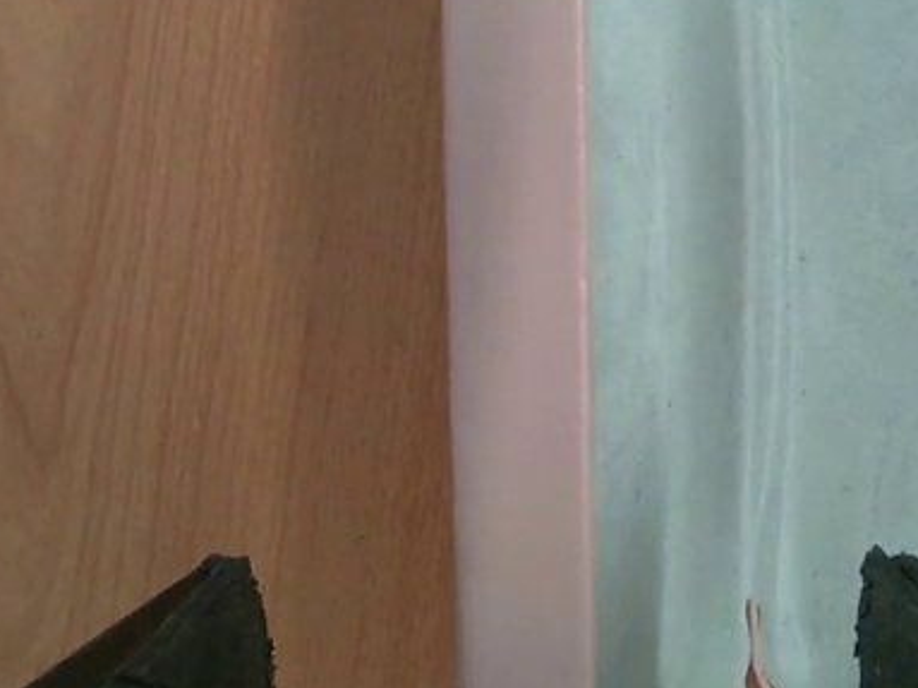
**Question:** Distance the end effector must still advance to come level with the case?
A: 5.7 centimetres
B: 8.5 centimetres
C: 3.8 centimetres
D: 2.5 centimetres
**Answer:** B

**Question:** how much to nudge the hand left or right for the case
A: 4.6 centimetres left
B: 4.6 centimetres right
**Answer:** B

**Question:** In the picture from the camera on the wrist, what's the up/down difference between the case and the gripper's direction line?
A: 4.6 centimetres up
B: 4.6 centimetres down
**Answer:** A

